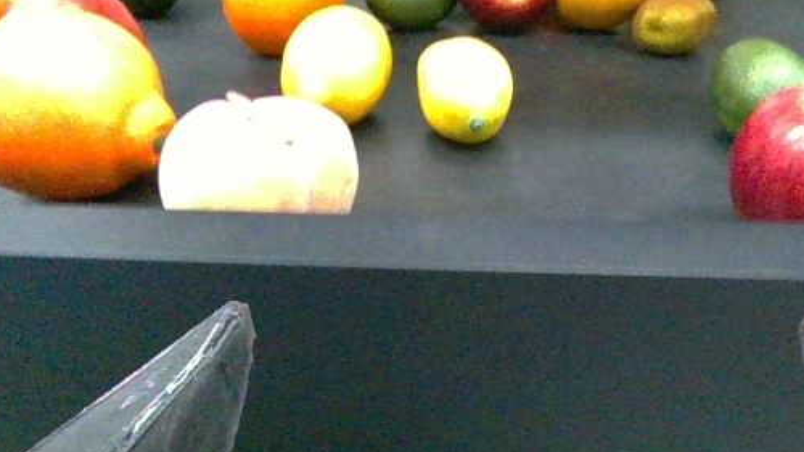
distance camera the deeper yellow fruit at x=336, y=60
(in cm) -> 37.5 centimeters
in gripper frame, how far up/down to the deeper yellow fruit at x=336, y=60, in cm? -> Down 5.5 centimeters
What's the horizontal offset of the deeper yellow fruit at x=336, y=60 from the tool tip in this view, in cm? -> Left 8.7 centimeters
